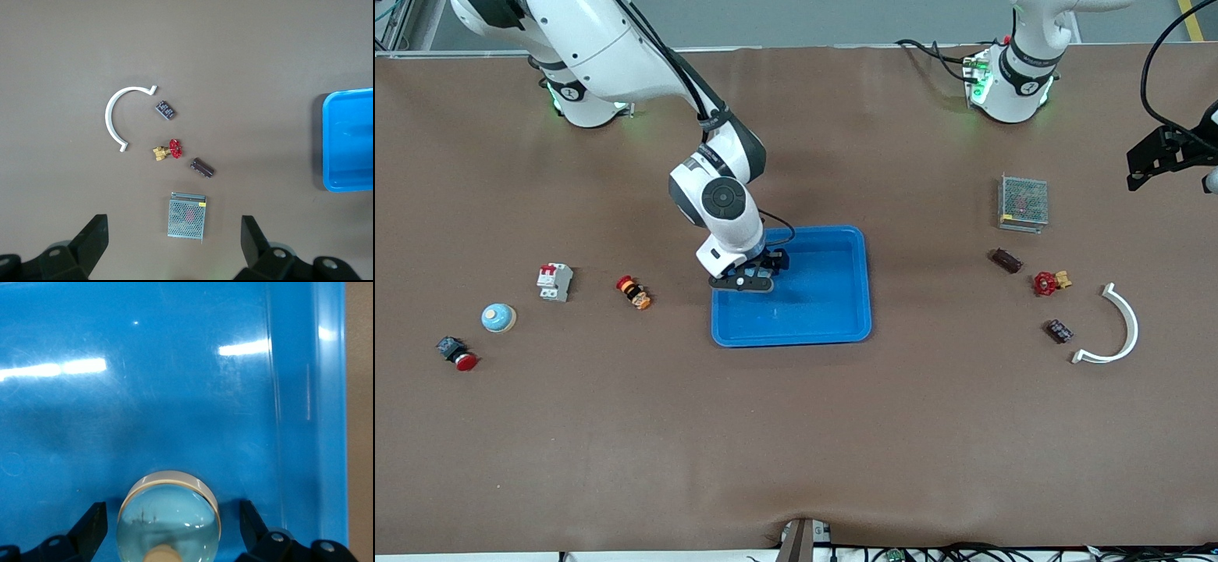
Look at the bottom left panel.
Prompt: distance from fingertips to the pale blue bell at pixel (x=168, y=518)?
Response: Around 48 mm

